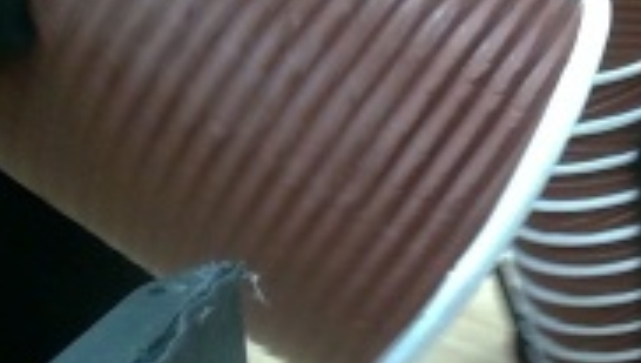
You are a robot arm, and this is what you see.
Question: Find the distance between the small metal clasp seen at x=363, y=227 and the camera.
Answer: Not found

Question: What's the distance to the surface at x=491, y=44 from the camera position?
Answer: 11.1cm

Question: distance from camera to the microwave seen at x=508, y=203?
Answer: Not in frame

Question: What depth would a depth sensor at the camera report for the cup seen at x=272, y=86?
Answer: 11.4cm

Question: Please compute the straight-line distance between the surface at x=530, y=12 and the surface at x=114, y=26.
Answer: 6.0cm

